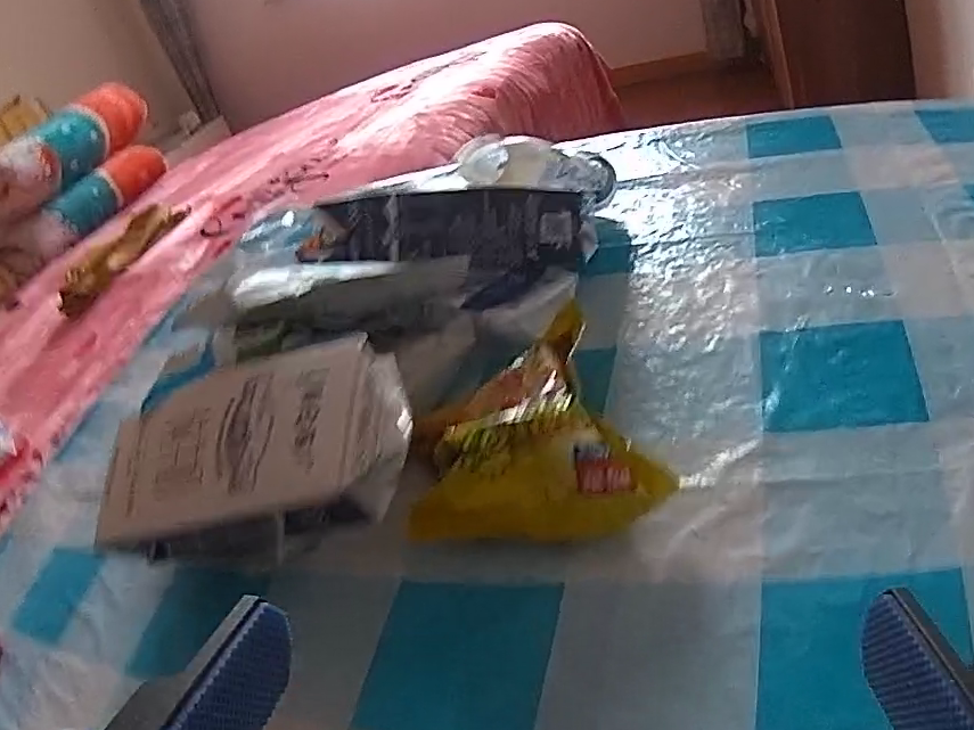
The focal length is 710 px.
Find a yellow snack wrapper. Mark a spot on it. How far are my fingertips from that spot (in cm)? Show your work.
Where the fingertips would meet: at (588, 599), depth ≈ 12.9 cm
Yellow snack wrapper: at (522, 454), depth ≈ 20.1 cm
Forward = object depth - fingertip depth = 20.1 - 12.9 = 7.2 cm
Right of the fingertips ≈ -1.8 cm
Down from the fingertips ≈ -2.2 cm
Total distance = √(forward² + right² + down²) = √(7.2² + (-1.8)² + (-2.2)²) = 7.7 cm
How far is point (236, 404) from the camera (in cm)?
20.3
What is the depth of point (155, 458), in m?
0.21
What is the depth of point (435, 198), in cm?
30.1
